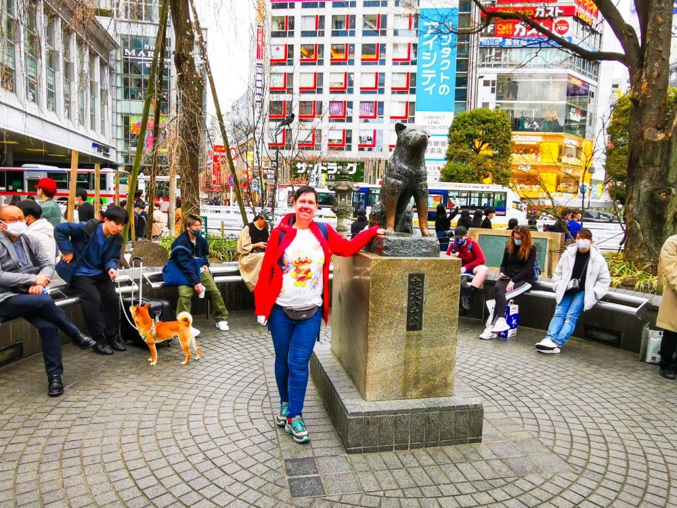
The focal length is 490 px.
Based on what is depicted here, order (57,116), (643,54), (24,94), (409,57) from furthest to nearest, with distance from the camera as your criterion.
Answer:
(409,57) > (57,116) > (643,54) > (24,94)

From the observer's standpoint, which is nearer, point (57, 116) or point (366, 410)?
point (366, 410)

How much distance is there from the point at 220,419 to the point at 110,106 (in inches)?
1434

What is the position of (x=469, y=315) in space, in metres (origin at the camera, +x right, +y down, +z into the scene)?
(2.17, 1.02, 8.11)

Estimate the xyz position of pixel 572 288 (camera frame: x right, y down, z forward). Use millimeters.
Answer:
(3015, 441, 6320)

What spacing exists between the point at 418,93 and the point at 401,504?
129 ft

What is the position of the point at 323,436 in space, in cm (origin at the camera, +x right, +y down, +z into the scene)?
(-12, 141, 379)

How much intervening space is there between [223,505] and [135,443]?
3.55 feet

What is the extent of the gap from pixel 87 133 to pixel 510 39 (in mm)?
32699

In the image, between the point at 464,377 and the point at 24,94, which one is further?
the point at 24,94

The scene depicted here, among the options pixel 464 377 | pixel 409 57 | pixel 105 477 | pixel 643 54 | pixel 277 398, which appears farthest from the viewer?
pixel 409 57

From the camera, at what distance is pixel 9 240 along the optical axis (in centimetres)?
469

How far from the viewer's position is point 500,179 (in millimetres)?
28484

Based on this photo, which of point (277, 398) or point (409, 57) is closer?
point (277, 398)

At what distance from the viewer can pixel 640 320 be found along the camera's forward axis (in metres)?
6.26

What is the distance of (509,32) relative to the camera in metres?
38.9

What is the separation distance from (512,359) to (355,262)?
3.08 meters

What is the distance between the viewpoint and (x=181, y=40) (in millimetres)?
8133

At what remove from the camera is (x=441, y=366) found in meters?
3.86

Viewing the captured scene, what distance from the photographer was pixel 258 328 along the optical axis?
718cm

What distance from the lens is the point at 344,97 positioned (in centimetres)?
4650

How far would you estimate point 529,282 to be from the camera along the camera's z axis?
7.10 m

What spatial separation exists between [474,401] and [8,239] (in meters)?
4.49
